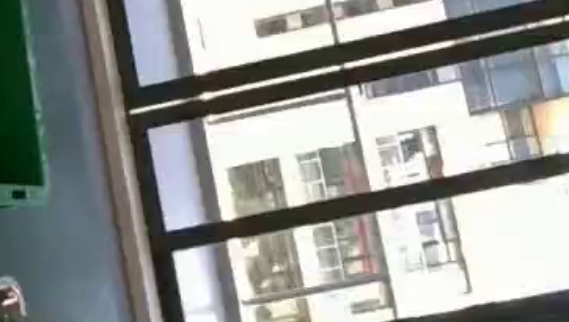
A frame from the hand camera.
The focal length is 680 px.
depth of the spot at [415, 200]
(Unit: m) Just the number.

2.97

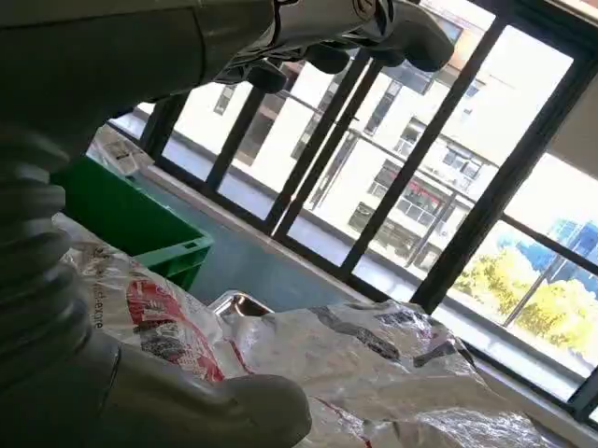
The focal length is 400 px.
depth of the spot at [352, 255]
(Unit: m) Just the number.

2.98

